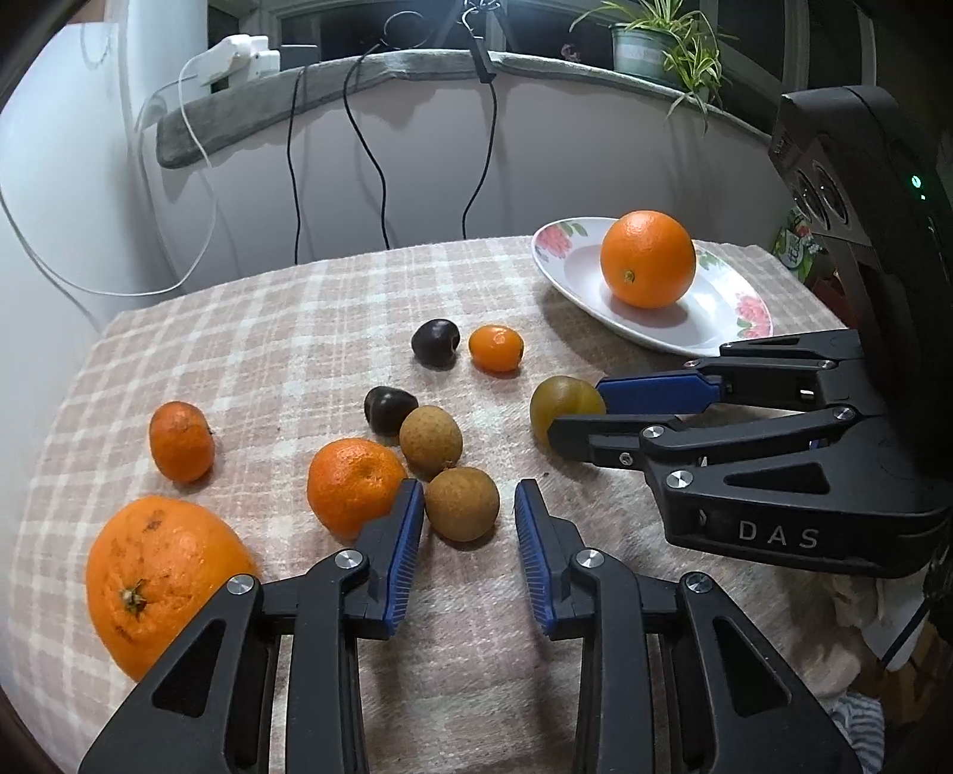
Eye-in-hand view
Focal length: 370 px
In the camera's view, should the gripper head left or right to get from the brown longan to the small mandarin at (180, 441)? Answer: left
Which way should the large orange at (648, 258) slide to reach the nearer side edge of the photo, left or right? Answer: right
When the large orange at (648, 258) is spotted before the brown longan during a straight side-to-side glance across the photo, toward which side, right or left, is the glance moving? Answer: left
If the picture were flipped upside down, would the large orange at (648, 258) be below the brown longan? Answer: yes
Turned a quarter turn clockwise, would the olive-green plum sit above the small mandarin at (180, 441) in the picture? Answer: no
